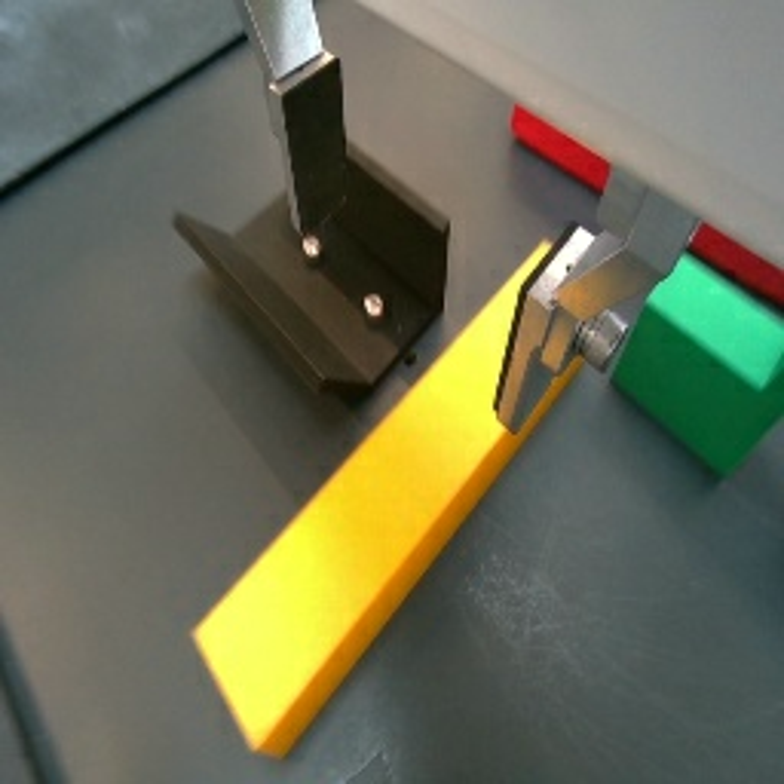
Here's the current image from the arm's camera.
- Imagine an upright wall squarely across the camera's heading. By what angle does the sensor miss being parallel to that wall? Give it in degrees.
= 57
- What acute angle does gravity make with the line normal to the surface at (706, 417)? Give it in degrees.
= 88
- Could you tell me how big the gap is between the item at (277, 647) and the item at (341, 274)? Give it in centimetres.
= 2.8
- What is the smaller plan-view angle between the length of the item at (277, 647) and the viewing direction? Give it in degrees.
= 48
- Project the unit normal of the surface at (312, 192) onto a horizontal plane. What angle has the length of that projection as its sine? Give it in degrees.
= 87
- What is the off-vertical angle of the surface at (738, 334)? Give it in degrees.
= 89
